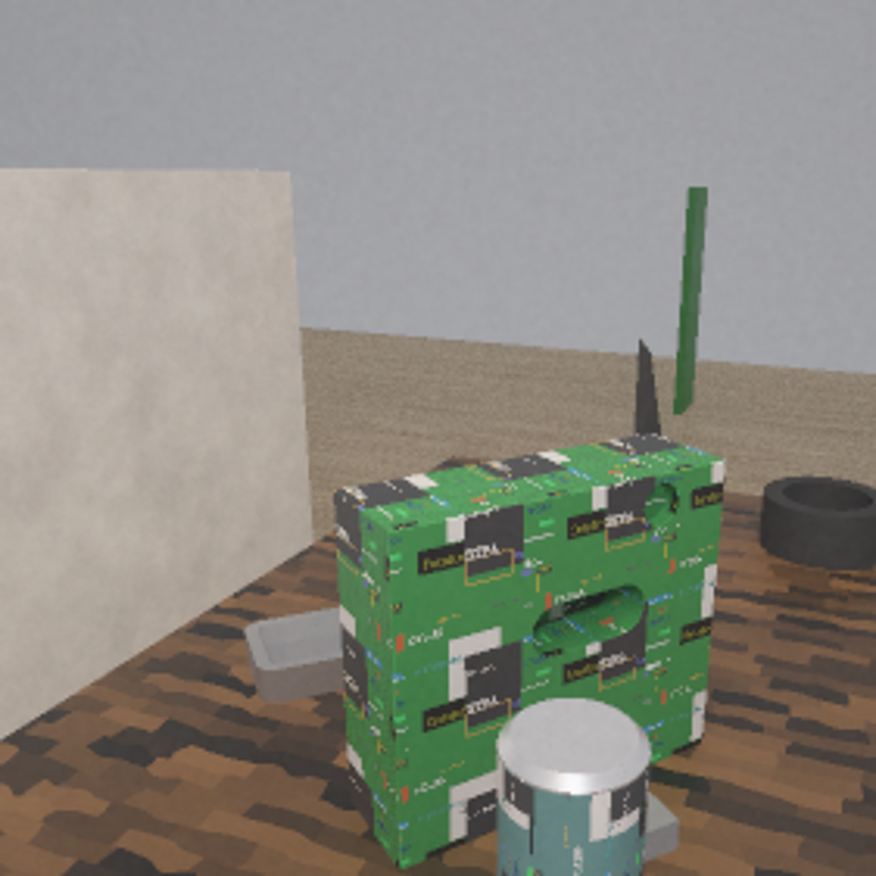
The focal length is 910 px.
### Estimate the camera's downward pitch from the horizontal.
Around 16°

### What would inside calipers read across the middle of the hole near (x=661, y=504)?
Around 0.9in

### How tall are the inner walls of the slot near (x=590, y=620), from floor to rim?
Around 1.3in

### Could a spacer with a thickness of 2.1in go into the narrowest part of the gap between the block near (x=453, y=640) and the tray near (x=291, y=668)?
Yes

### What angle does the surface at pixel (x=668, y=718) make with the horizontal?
Around 90°

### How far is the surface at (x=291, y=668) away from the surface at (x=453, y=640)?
Around 7.7in

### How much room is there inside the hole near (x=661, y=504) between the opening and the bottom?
Around 0.4in

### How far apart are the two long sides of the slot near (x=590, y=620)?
Around 1.1in

